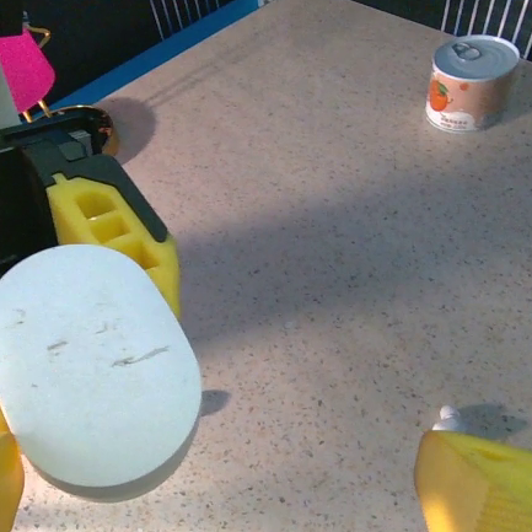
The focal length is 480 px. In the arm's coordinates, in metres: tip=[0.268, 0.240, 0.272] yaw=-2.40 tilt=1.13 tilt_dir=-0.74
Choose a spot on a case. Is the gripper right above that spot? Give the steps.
Case: pixel (90, 366)
Going straight down, the gripper lands: below the picture
Offset right in the picture ≈ -0.025 m
Offset up in the picture ≈ 0.016 m
Picture right, in the arm's axes = (cos(yaw), sin(yaw)) = (cos(-2.40), sin(-2.40)) = (-0.737, -0.675)
Picture up, in the arm's axes = (-sin(yaw), cos(yaw)) = (0.675, -0.737)
Move = offset right × picture right + offset up × picture up = -0.025 × (-0.737, -0.675) + 0.016 × (0.675, -0.737) = (0.029, 0.005) m
Goal = tip + move = (0.268, 0.240) + (0.029, 0.005) = (0.297, 0.245) m
Length of the move = √(0.029² + 0.005²) = 0.029 m
Lined up (within 0.02 m)? 0.029 ≥ 0.02, so no
